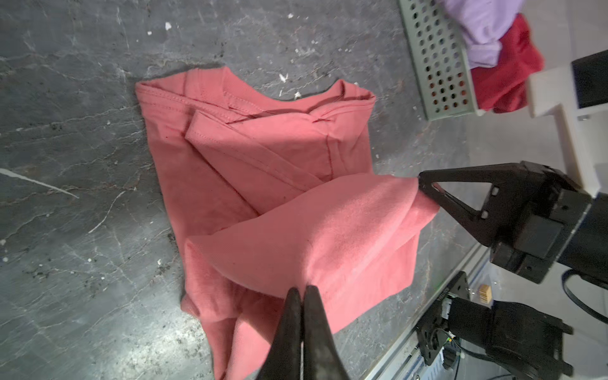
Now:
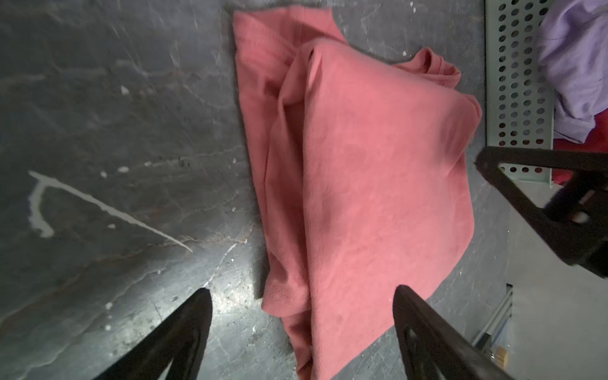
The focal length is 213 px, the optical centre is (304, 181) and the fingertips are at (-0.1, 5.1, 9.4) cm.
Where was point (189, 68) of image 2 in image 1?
[46, 51]
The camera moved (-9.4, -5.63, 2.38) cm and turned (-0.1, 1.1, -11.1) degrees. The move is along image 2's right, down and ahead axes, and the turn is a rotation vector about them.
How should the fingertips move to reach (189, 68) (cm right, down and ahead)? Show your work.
In image 1: (46, 51)
Lens distortion: small
Corrected for the turn = (46, 51) rotated by (0.1, -1.1, 11.1) degrees = (66, -1)
Shift in x = 66 - 189 = -123 px
Pixels from centre = 66 - 304 = -238 px
Depth = (focal length · move right - pixels from centre · move ahead) / shift = (213 · (-9.4) - (-238) · 2.38) / (-123) = (-2002.2 - (-566.44)) / (-123) = -1435.76 / (-123) = 11.7 cm
Right of the camera ≈ -6.4 cm
Down from the camera ≈ -5.9 cm
From the fingertips = (right, down, depth) - fingertips = (-6.4, -5.9, 11.7) - (-0.1, 5.1, 9.4) = (-6.3, -11.0, 2.3) cm
Is that point where the fingertips would close? no
